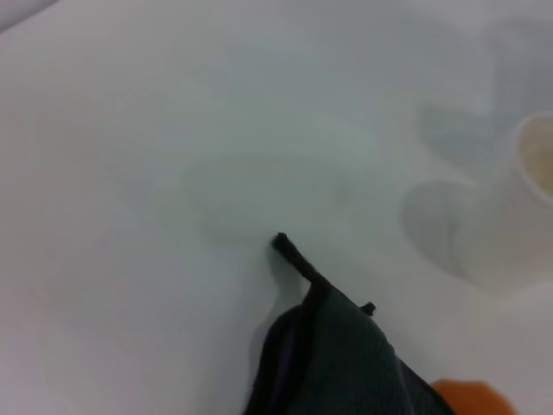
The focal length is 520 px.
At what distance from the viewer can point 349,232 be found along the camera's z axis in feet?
0.966

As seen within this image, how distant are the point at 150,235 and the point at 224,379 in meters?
0.081

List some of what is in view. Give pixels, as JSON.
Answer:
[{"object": "rag", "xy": [346, 364]}]

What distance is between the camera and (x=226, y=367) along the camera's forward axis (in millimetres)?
235

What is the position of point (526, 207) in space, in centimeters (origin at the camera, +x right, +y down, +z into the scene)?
(12.4, -0.1, 25.9)

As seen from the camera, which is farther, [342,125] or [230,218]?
[342,125]

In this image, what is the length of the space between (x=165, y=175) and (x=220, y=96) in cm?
7.6

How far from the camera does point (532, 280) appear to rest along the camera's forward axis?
290mm

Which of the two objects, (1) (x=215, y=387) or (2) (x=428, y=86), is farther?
(2) (x=428, y=86)

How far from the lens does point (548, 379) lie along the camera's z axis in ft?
0.875

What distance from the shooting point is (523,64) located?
1.423ft

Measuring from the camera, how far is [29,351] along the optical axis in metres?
0.221

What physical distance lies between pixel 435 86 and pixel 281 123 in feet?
0.436

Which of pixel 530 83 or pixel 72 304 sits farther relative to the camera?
pixel 530 83

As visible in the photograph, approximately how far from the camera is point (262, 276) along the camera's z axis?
0.873ft

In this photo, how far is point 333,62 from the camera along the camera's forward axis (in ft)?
1.253

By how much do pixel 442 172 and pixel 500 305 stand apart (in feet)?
0.305

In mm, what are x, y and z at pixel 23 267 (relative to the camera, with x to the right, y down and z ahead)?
(-112, 26, 242)
